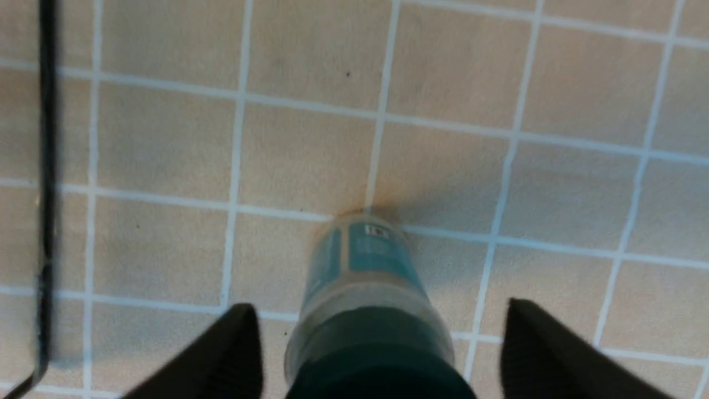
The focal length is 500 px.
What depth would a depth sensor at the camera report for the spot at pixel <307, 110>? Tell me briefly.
Around 193 mm.
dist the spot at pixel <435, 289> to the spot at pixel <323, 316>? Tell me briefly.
Roughly 118 mm in a straight line.
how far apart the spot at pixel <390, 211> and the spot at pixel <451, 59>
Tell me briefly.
Somewhere around 64 mm.
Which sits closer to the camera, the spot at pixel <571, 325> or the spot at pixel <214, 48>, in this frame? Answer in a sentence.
The spot at pixel <214, 48> is closest.
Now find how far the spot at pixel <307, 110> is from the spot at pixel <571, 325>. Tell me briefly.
150 mm or so.
